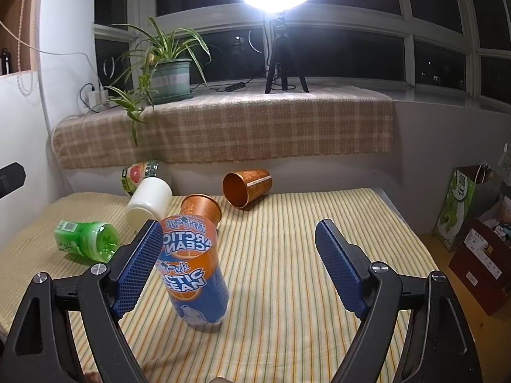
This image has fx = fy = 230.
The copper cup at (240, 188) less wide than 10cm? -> Yes.
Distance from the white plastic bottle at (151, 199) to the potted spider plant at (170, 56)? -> 40.3cm.
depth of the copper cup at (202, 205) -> 34.1cm.
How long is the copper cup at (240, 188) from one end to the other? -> 9.7cm.
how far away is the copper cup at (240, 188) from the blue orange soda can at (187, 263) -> 28.4cm.
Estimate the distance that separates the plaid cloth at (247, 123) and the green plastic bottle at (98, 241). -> 35.6cm.
